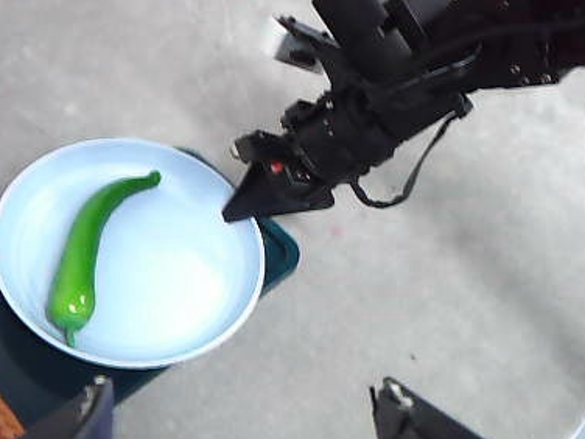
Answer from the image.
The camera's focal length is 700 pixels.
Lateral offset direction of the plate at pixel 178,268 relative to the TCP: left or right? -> Left.
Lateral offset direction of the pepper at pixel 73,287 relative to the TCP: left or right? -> Left.
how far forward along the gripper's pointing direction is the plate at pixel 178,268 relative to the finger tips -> 16.4 inches.
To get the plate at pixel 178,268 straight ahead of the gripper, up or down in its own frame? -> Down.
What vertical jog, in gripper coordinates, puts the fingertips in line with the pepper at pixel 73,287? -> Down by 4.9 inches.
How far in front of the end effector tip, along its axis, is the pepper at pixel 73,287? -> 14.0 inches.
